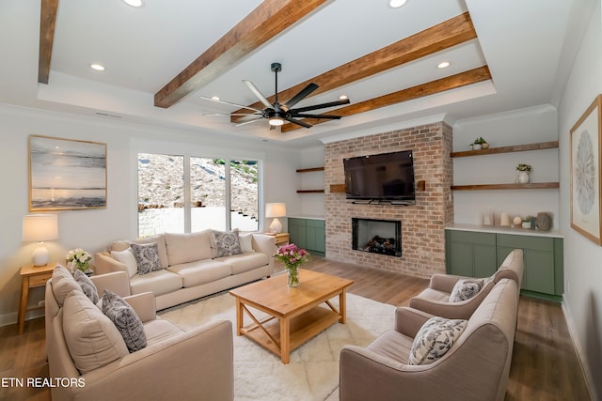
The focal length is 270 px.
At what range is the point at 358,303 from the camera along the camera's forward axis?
11.5 feet

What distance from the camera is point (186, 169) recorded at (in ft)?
16.0

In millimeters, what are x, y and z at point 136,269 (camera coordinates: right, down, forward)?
(-2084, 884, 3490)

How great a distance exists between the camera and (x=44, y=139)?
11.4 ft

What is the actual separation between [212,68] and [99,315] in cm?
224

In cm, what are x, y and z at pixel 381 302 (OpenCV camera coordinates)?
(104, 132, 354)

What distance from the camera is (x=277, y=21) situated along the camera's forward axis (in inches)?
76.8

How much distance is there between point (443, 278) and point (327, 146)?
3.74 m

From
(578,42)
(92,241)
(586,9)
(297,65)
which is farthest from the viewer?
(92,241)

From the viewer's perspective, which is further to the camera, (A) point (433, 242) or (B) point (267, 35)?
(A) point (433, 242)

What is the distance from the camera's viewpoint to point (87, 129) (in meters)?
3.82

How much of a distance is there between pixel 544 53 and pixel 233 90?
10.8 ft

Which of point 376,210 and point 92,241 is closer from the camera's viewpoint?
point 92,241

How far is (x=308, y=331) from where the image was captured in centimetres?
267

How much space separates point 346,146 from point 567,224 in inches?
137

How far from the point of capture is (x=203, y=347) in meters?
1.60

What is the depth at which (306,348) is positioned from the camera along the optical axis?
2514mm

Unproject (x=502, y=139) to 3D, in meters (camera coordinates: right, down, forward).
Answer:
(3.12, -0.95, 4.26)

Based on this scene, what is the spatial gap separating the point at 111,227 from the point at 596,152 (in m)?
5.23

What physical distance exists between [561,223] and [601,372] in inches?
105

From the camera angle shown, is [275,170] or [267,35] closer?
[267,35]

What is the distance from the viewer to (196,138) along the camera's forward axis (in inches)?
196

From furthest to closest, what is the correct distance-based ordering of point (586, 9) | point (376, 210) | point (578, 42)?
point (376, 210) > point (578, 42) > point (586, 9)
